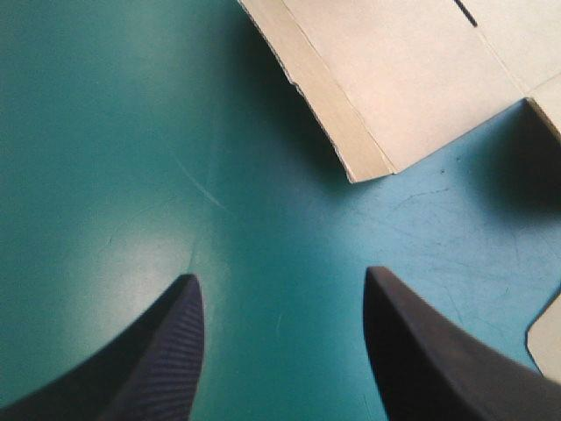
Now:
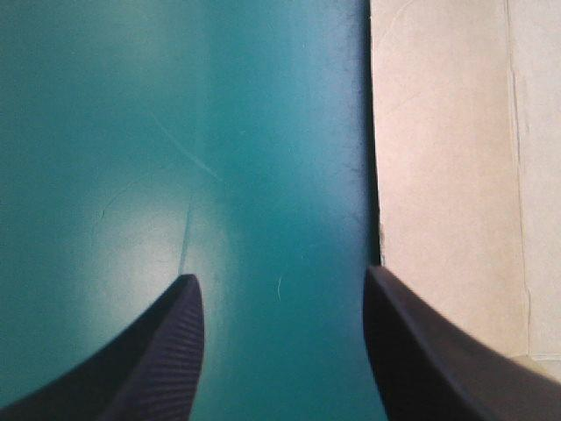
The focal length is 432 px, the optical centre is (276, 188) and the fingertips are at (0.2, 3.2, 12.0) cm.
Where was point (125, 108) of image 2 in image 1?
[140, 137]
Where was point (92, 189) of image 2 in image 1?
[100, 216]
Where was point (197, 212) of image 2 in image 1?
[203, 244]
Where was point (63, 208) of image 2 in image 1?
[70, 231]
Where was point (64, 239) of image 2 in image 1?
[68, 262]
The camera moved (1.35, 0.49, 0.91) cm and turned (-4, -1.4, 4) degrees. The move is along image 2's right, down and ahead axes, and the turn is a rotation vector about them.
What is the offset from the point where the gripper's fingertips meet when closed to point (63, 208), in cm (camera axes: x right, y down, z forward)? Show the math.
Same point in image 1: (70, 231)
Lens distortion: small
With the camera's turn undone = (70, 231) rotated by (4, 1.4, -4) degrees = (86, 214)
Shift in x = 86 − 63 = 23 px
Pixels from centre = 86 − 276 = -190 px
Depth = (focal length × move right − pixels from centre × move ahead) ÷ shift = (432 × 1.35 − (-190) × 0.91) ÷ 23 = (583.2 − (-172.9)) ÷ 23 = 756.1 ÷ 23 = 32.9 cm
Right of the camera = (x − centre x) × depth ÷ focal length = (63 − 276) × 32.9 ÷ 432 = -16.2 cm
Down from the camera = (y − centre y) × depth ÷ focal length = (208 − 188) × 32.9 ÷ 432 = 1.5 cm
Offset = (right, down, depth) − fingertips = (-16.2, 1.5, 32.9) − (0.2, 3.2, 12.0) = (-16.4, -1.7, 20.9) cm
Between the fingers? no
